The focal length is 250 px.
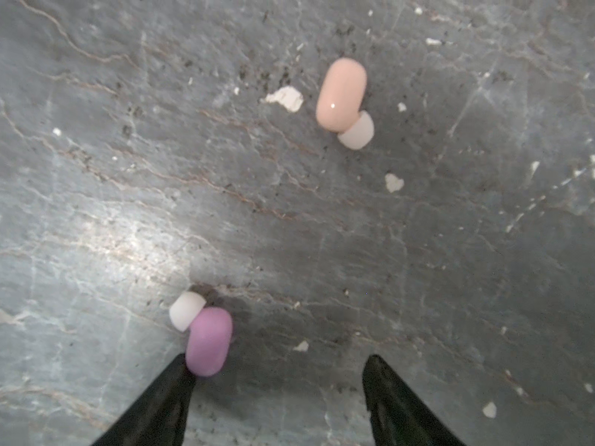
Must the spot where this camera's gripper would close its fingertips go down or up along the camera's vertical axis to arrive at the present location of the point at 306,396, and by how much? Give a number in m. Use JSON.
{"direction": "down", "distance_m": 0.017}

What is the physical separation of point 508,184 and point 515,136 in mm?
19

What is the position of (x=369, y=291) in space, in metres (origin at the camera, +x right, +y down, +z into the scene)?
(0.029, 0.027, 0.106)

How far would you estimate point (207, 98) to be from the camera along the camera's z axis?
86mm

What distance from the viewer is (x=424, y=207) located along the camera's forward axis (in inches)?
4.21

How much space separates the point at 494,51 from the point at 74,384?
202 mm

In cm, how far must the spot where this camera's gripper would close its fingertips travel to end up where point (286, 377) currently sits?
1.3

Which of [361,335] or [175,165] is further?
[361,335]

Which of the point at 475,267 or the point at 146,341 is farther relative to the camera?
the point at 475,267

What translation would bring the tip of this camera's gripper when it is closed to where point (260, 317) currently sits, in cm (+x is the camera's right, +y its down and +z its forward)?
(-0.8, -1.6, 0.4)

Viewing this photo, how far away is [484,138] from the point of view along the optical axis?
109 mm

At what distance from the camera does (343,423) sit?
11.0 centimetres

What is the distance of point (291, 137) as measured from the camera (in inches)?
3.68

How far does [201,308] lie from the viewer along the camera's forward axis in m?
0.09

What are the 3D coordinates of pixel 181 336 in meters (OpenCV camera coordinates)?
(-0.045, 0.041, 0.093)

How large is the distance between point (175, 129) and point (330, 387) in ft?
0.37

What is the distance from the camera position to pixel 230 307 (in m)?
0.10

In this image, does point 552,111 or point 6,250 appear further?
point 552,111

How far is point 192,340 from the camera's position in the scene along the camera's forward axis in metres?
0.08

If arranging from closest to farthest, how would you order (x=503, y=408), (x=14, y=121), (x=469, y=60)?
1. (x=14, y=121)
2. (x=469, y=60)
3. (x=503, y=408)

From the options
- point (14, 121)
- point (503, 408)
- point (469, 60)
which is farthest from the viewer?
point (503, 408)

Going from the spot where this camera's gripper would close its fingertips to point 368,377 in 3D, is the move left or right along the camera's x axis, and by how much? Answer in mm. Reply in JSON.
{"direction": "right", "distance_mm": 34}

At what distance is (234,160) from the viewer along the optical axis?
90mm

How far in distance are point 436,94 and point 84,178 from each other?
5.28 inches

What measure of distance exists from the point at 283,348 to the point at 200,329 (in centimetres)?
3.5

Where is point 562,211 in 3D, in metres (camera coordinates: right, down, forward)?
(0.118, -0.005, 0.120)

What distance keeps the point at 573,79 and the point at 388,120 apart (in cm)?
8.5
